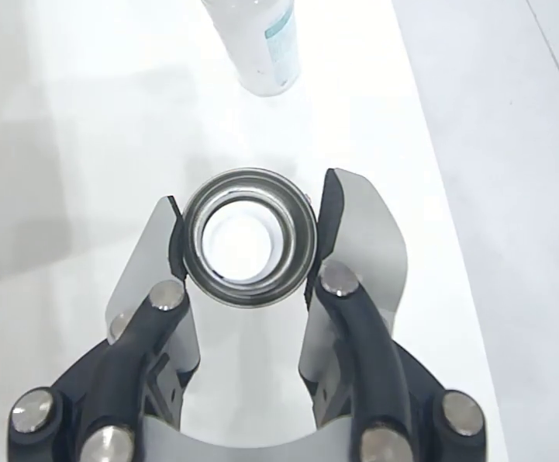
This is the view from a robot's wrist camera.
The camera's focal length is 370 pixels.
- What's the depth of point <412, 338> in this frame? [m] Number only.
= 0.22
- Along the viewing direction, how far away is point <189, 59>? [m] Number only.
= 0.23
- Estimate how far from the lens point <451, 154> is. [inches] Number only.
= 29
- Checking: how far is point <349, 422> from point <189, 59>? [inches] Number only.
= 9
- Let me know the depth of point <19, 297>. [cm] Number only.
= 25
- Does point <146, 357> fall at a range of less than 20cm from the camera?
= Yep.
